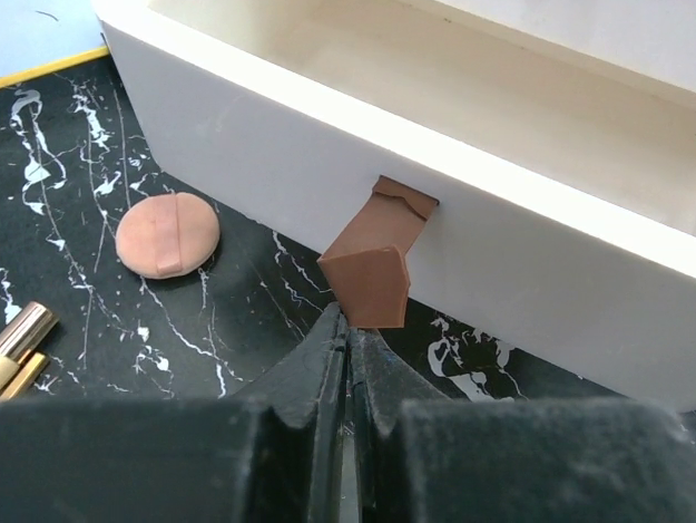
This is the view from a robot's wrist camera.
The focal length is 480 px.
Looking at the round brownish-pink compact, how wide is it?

58 millimeters

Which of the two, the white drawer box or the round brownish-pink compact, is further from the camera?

the round brownish-pink compact

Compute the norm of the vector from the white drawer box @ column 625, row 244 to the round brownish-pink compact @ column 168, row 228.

239 millimeters

